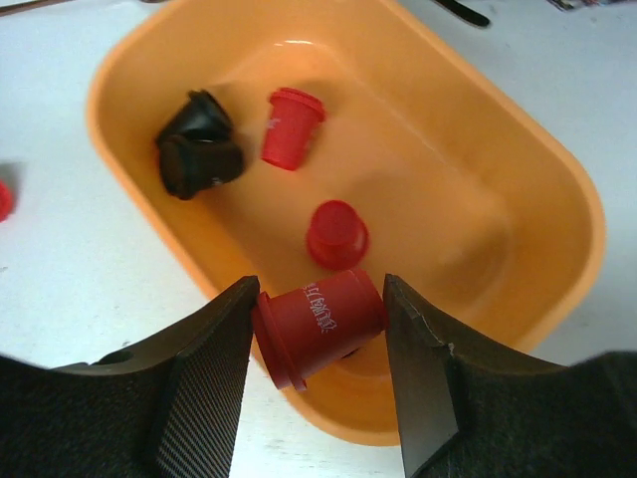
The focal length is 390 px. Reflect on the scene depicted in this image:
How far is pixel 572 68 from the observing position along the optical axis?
251 mm

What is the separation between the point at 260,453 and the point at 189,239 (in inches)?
4.95

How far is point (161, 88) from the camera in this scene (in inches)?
9.26

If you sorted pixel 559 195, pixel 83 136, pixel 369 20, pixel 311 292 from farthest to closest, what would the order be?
pixel 83 136 → pixel 369 20 → pixel 559 195 → pixel 311 292

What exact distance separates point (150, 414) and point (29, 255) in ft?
0.85

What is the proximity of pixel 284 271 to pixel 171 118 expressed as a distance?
116 mm

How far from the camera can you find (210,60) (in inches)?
9.76

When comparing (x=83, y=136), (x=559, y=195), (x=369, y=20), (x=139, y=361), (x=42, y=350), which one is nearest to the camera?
(x=139, y=361)

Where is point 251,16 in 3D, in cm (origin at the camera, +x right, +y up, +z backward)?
(-4.4, 14.0, -24.2)

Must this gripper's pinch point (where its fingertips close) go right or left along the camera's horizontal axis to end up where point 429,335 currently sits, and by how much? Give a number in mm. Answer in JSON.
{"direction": "right", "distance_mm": 31}

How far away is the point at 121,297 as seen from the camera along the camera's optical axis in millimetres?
244

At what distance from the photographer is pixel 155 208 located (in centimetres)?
18.8

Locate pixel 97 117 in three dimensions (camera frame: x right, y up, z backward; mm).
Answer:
(-116, 64, -199)

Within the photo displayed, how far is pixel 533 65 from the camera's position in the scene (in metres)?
0.25

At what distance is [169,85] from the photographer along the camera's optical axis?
0.24m

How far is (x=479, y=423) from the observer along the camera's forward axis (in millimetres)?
60

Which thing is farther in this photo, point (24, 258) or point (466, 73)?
point (24, 258)

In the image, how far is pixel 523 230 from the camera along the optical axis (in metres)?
0.22

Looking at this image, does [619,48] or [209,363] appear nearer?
[209,363]

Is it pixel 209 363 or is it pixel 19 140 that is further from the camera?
pixel 19 140

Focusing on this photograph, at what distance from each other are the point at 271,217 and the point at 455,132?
4.71 inches

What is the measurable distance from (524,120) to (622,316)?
0.428ft

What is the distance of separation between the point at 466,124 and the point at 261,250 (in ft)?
0.45

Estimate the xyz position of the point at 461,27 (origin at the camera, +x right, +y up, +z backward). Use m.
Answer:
(0.095, 0.146, -0.264)

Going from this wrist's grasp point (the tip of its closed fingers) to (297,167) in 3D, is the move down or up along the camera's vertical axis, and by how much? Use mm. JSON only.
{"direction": "up", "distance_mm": 63}

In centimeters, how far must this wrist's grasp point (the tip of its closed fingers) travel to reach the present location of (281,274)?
8.9

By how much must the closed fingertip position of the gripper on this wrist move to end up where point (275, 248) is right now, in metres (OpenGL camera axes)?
(-0.023, 0.014, -0.090)
